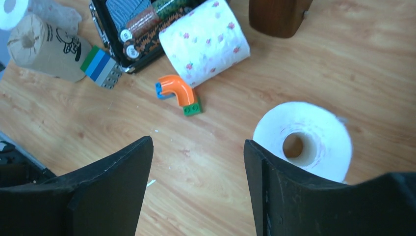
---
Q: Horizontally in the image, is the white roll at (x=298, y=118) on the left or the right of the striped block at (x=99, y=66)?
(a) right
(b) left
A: a
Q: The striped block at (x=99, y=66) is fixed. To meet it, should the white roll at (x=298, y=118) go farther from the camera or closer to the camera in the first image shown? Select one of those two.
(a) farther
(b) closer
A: a
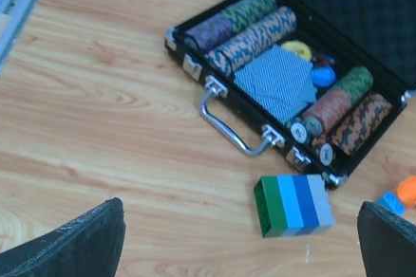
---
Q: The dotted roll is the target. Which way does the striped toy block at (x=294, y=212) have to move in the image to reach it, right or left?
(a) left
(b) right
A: a
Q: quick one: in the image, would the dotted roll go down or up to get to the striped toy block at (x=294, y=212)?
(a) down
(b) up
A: a
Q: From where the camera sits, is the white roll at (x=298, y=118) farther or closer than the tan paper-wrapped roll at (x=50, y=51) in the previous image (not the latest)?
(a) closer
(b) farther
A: a
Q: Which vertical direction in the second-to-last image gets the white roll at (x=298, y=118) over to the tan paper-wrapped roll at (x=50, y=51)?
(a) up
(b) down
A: a
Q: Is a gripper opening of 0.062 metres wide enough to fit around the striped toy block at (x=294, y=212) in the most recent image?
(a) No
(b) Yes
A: a
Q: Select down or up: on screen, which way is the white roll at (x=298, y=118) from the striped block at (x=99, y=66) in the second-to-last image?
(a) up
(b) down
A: b
